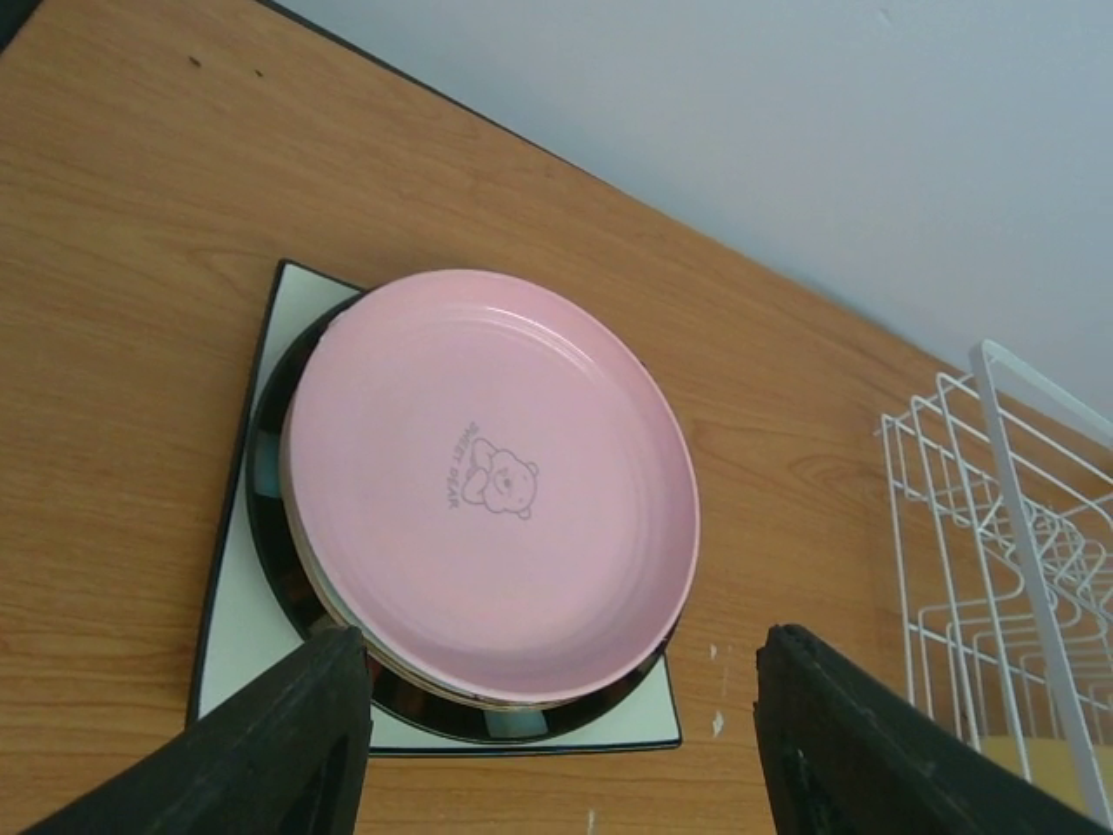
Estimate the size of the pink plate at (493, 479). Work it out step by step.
Actual span ≈ 19.5 cm
Edge pixels: (356, 303), (631, 669)
Span in the image = sqrt((631 - 356)^2 + (669 - 303)^2) = 458 px
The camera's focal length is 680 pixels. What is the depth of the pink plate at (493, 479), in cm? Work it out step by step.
Depth = focal length * actual span / span in the image = 680 * 19.5 / 458 = 29.0 cm
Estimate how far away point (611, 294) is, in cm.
47.3
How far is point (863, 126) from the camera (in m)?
0.491
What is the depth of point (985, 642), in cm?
52.3
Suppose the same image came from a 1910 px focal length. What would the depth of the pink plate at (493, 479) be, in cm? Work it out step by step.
Depth = focal length * actual span / span in the image = 1910 * 19.5 / 458 = 81.3 cm
